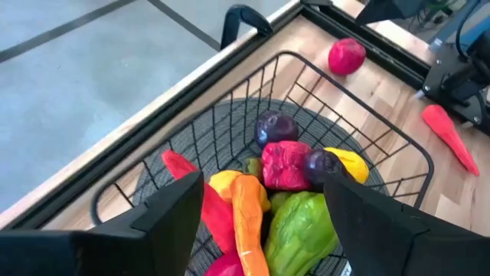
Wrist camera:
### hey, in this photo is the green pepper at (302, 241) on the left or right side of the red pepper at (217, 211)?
Right

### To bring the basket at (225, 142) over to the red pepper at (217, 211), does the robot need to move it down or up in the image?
Down

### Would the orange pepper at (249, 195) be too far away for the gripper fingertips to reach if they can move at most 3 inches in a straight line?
Yes

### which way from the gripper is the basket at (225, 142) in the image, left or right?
Left

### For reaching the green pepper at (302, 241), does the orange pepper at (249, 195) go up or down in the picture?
Down

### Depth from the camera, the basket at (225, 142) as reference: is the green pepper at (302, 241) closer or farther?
Closer

